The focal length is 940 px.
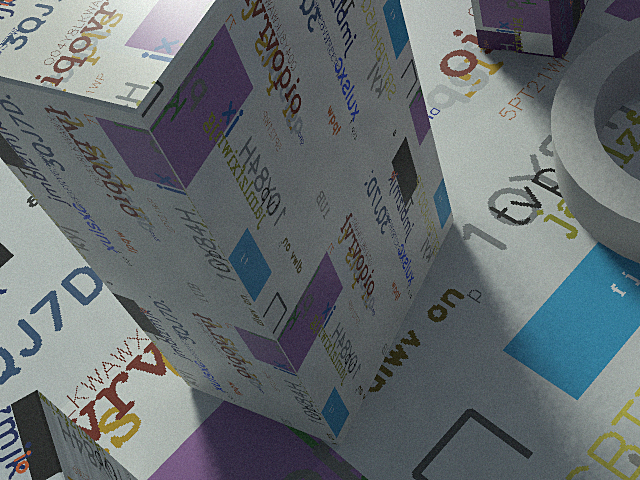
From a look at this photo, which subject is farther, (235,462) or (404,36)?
(235,462)

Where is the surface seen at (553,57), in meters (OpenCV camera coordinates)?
(0.096, -0.075, 0.388)

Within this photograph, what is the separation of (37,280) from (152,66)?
225 mm

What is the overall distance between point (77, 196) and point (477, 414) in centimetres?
15.0

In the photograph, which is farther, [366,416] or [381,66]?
[366,416]

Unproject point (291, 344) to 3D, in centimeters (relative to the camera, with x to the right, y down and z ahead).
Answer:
(-0.8, 2.9, 26.4)

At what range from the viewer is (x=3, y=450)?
0.254 metres

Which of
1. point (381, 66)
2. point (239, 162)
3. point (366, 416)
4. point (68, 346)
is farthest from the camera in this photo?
point (68, 346)

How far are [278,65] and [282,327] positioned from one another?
0.242 ft

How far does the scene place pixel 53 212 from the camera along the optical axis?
0.255 meters

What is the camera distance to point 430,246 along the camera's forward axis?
340 millimetres

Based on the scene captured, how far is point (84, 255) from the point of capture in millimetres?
273

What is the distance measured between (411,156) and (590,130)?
0.238ft

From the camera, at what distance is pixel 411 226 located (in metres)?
0.319

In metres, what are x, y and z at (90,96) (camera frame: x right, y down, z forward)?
(-0.046, -0.029, 0.189)

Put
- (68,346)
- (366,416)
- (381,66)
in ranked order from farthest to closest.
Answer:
1. (68,346)
2. (366,416)
3. (381,66)

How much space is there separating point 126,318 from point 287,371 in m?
0.116

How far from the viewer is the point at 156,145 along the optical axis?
191mm

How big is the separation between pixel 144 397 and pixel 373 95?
148mm

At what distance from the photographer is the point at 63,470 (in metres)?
0.247

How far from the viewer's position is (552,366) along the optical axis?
1.021 ft

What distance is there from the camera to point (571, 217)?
0.342 metres

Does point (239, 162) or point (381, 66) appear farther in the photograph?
point (381, 66)
